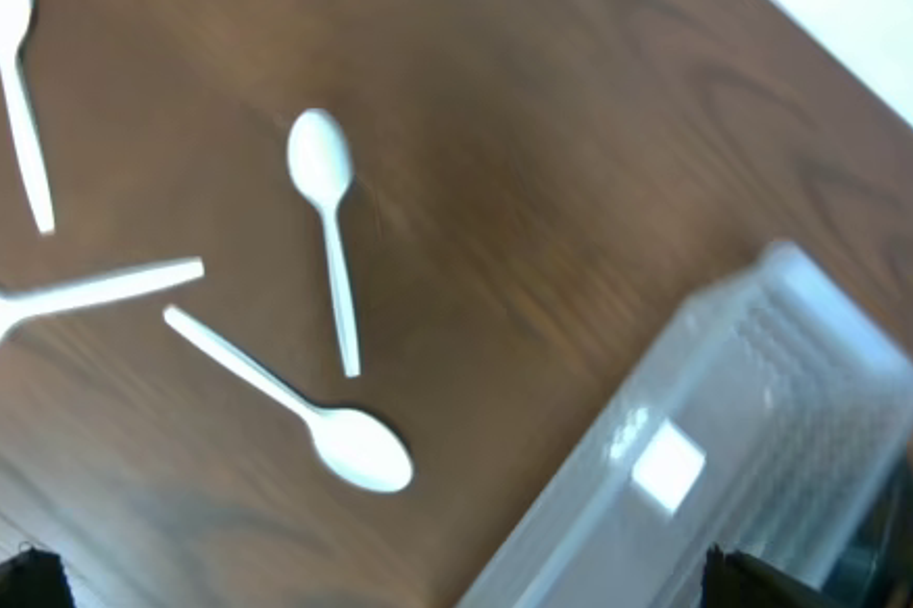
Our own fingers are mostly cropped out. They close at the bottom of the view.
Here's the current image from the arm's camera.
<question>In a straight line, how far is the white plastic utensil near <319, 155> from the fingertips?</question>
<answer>~358 millimetres.</answer>
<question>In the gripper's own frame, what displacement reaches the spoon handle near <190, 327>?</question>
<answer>107 millimetres to the left, 86 millimetres down and 282 millimetres forward.</answer>
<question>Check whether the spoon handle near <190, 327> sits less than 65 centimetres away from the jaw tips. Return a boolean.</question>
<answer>True</answer>
